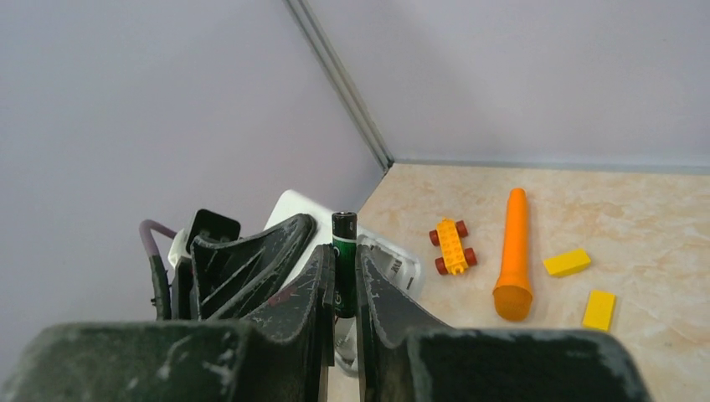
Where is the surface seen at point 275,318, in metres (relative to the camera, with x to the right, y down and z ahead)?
(-0.017, 0.024, 0.076)

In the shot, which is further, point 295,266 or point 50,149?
point 50,149

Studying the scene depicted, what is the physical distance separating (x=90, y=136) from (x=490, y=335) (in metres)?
0.622

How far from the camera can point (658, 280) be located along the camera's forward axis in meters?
0.429

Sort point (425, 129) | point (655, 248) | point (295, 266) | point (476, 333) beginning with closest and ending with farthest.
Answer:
point (476, 333) → point (295, 266) → point (655, 248) → point (425, 129)

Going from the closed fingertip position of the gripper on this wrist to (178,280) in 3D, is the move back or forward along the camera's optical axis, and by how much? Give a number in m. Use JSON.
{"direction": "forward", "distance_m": 0.088}

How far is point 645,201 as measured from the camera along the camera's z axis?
50.7cm

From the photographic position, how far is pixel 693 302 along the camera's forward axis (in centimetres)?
39.8

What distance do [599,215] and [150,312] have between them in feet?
2.346

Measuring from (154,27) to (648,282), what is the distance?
2.510ft

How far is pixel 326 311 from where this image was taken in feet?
0.323

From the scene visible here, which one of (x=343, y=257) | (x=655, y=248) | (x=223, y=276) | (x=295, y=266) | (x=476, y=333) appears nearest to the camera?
(x=476, y=333)

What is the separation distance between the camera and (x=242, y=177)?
2.216 feet

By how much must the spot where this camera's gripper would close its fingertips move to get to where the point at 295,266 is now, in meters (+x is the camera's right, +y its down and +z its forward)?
(-0.027, 0.012, 0.040)

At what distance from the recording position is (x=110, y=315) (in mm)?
548

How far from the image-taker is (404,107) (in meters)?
0.768

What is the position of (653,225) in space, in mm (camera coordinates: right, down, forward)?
(399, 30, 478)

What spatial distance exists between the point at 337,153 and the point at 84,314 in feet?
1.798

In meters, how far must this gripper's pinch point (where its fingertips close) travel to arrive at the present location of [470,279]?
0.453

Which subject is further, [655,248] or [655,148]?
[655,148]

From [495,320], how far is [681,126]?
0.371 meters

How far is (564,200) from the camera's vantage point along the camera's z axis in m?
0.574

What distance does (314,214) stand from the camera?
19.2 cm

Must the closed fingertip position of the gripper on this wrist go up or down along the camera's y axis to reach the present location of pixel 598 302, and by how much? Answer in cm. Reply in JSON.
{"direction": "down", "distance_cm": 9.9}

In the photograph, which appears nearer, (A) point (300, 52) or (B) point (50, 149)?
(B) point (50, 149)

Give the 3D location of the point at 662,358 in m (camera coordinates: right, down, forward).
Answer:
(0.324, 0.163, 0.377)

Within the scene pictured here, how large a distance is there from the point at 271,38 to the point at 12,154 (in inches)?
17.30
